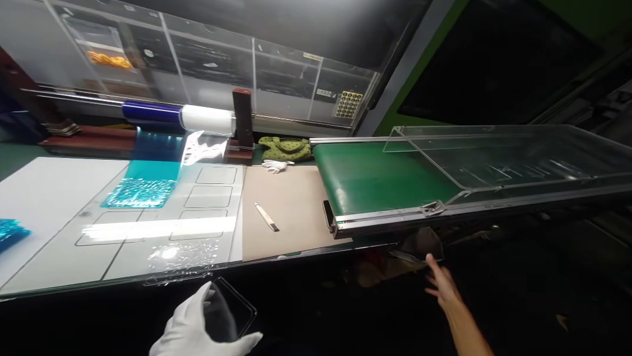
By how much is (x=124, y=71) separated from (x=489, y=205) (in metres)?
1.173

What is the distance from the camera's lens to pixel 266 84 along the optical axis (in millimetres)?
707

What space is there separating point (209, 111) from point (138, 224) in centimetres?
48.3

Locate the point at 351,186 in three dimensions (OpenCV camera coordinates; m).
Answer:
(0.105, 0.034, 0.514)

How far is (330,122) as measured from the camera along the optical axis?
2.934ft

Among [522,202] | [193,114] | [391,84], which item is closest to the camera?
[522,202]

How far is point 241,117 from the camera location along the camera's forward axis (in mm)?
677

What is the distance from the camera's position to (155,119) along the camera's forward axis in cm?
63.5

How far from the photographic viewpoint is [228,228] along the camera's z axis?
1.765ft

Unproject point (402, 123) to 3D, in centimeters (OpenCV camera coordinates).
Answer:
(47.8, -39.9, 97.2)

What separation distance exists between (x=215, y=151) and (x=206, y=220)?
0.296 metres

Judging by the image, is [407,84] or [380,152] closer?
[380,152]

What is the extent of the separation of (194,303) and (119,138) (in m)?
0.731

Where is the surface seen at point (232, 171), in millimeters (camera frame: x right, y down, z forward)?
(-314, -29, 743)

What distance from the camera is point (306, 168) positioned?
840 millimetres

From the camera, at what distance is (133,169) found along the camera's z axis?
660 mm

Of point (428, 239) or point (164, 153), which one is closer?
point (164, 153)

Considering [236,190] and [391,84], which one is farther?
[391,84]

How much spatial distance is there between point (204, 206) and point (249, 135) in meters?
0.366

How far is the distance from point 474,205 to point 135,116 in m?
1.022

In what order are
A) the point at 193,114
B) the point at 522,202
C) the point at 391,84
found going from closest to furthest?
the point at 522,202 → the point at 193,114 → the point at 391,84

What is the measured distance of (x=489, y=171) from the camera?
567 mm

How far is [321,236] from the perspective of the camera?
56.2 cm
